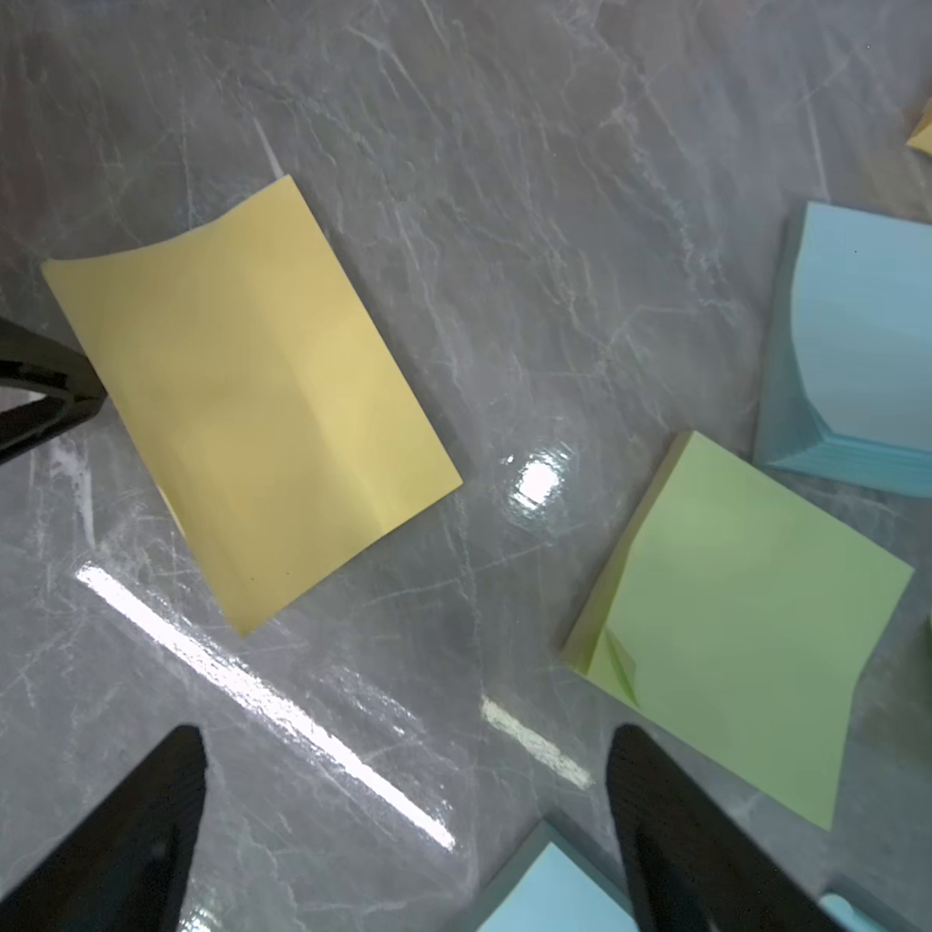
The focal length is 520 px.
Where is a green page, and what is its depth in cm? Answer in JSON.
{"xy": [742, 603], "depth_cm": 15.4}
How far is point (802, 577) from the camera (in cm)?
15.5
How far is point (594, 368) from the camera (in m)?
0.166
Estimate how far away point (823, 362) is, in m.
0.151
